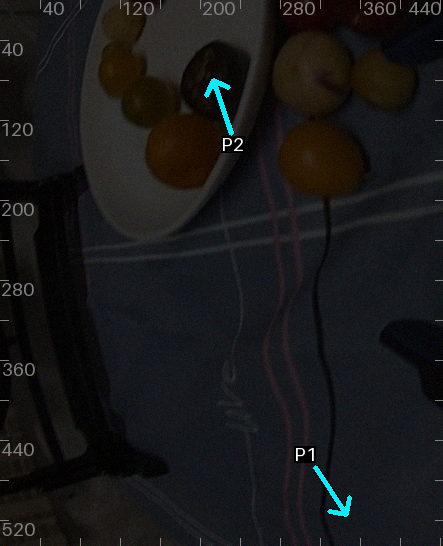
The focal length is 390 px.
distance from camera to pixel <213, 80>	19 cm
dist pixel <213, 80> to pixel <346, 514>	27 cm
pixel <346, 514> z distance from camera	20 cm
